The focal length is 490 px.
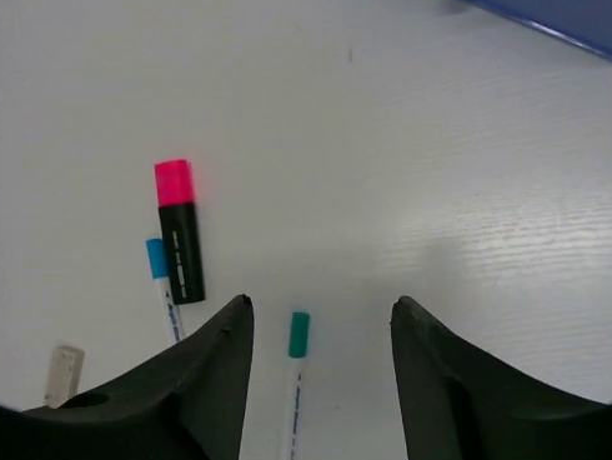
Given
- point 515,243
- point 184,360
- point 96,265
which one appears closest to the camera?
point 184,360

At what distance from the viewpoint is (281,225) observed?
0.351 metres

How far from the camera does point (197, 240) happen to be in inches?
14.32

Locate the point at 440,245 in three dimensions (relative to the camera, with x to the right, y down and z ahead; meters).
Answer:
(0.089, 0.010, 0.322)

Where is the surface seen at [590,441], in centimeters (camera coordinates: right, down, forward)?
(2.6, 1.9, 4.3)

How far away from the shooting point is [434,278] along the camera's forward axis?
32.2 centimetres

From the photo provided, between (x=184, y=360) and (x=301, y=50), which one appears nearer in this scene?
(x=184, y=360)

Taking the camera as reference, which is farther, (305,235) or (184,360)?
(305,235)

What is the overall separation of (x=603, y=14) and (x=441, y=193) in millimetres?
137

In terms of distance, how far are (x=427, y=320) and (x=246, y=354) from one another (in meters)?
0.051

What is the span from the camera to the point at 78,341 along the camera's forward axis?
1.271 feet

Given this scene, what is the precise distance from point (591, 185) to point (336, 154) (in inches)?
6.57

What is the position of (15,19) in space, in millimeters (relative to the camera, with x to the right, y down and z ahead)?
(-243, -177, 422)

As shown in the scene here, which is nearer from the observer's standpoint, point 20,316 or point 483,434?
point 483,434

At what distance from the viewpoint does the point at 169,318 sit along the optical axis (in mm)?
368

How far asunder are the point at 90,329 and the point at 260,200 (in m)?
0.168

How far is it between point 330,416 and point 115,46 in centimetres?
32.6

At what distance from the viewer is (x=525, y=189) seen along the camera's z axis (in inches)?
12.23

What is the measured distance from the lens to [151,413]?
0.216 ft

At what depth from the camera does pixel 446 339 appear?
0.344ft

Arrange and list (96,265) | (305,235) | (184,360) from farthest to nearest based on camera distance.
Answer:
(96,265) → (305,235) → (184,360)

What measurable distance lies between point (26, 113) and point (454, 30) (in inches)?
13.50

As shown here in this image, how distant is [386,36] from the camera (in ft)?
1.118
